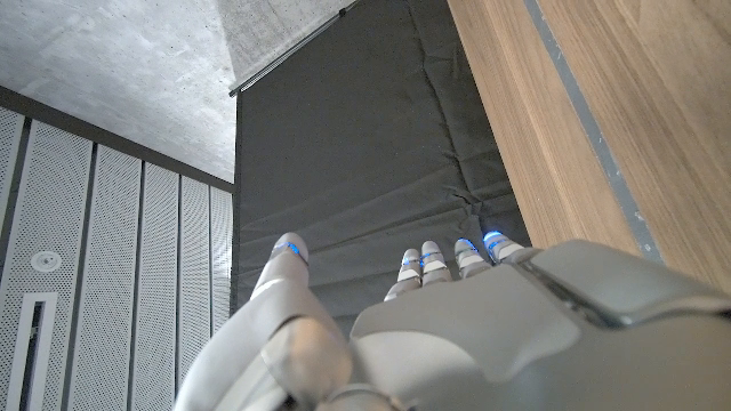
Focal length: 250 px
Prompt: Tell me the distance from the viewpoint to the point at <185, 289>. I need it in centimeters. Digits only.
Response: 144.3

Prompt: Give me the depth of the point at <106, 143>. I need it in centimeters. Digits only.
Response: 124.6

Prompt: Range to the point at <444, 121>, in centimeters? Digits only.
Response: 65.1

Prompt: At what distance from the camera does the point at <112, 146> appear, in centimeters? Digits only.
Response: 126.9

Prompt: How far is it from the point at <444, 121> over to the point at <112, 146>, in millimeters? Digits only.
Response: 1602

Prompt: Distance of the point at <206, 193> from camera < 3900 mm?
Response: yes

